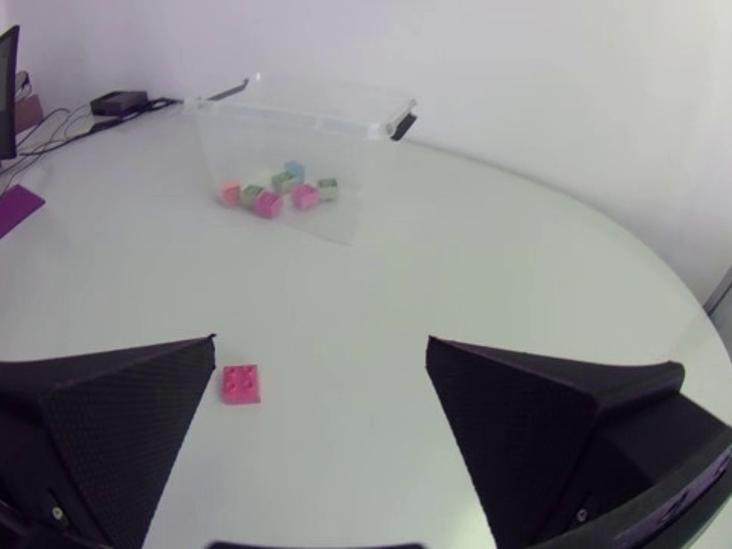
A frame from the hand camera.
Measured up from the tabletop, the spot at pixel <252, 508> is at 0.0cm.
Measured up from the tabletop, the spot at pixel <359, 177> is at 11.1cm.
